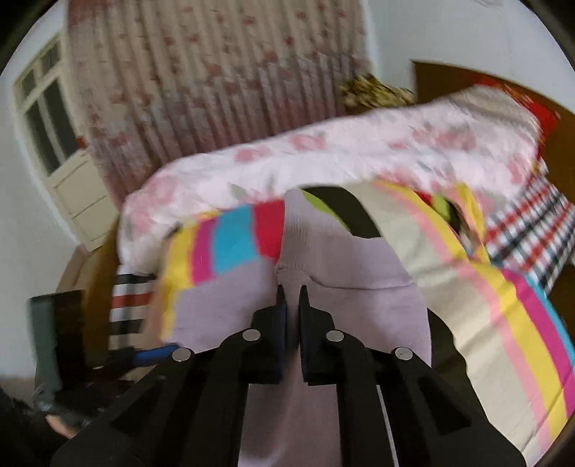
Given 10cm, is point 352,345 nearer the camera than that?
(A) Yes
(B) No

(A)

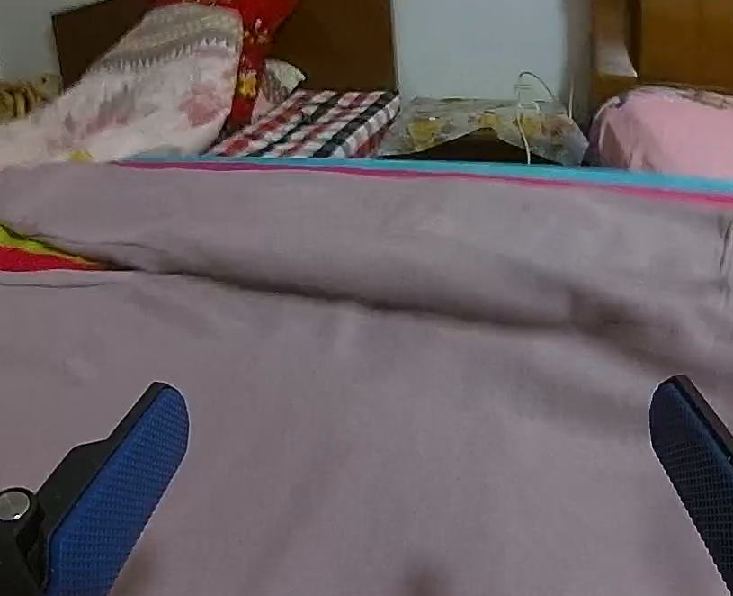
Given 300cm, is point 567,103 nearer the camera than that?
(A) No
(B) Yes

(B)

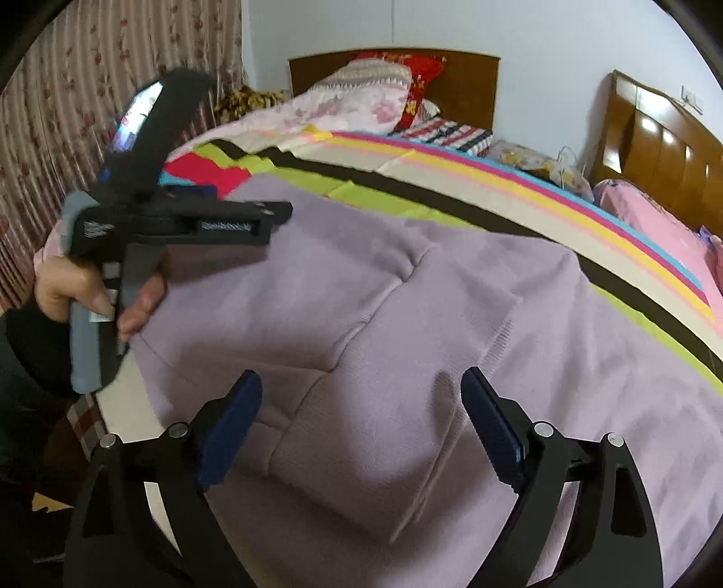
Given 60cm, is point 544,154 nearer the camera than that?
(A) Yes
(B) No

(B)

